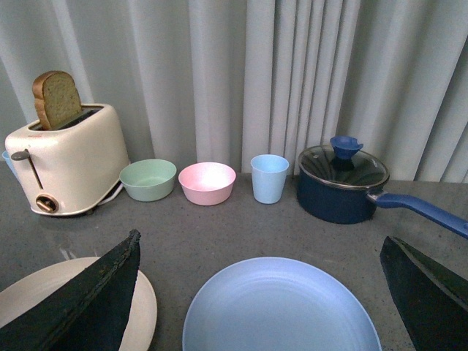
Which one's closer to the fingers, the light blue plate located at x=265, y=303 or the cream plate located at x=28, y=292? Return JSON. -> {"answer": "light blue plate"}
